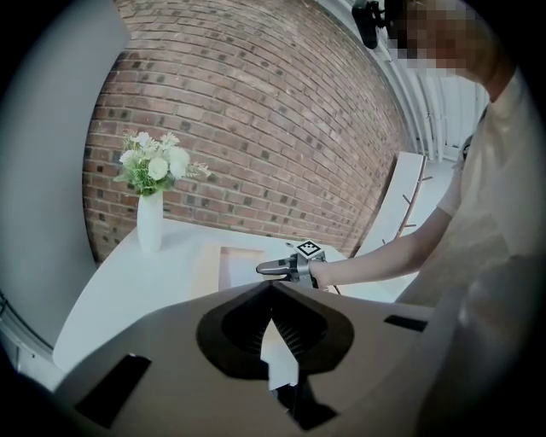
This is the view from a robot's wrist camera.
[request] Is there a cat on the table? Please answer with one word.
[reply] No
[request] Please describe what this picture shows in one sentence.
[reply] A fisheye view past a dark gripper shows a person in a light short-sleeved top holding a handheld device over a white table with a vase of white flowers, in front of a brick wall.
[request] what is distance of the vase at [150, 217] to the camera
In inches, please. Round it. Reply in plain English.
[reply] Depth: 11 in.
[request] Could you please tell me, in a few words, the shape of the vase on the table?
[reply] Tall and roughly cylindrical.
